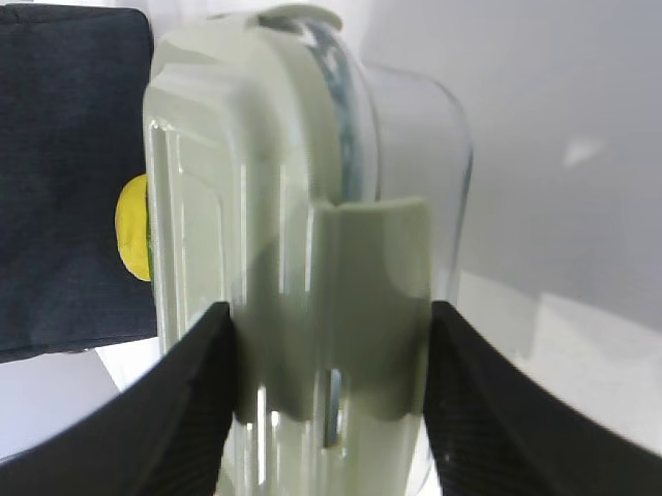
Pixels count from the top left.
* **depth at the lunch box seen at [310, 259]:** 9.0 cm
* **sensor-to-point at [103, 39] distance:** 32.2 cm
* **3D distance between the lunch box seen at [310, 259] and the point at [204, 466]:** 4.2 cm
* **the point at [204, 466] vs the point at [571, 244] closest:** the point at [204, 466]
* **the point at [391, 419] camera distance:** 10.3 cm
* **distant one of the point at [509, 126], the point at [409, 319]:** the point at [509, 126]
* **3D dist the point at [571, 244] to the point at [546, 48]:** 4.4 cm
